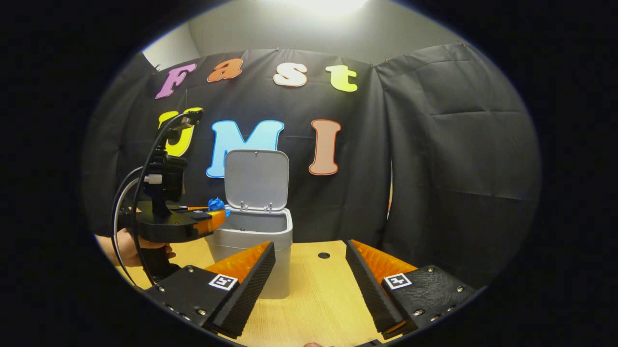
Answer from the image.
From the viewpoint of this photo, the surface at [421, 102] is 51.0 centimetres away.
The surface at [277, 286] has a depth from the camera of 28.4 centimetres.
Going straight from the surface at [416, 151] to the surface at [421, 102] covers 28.6 centimetres.
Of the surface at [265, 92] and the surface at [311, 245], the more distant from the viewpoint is the surface at [311, 245].
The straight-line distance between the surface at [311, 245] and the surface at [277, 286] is 46.6 centimetres.
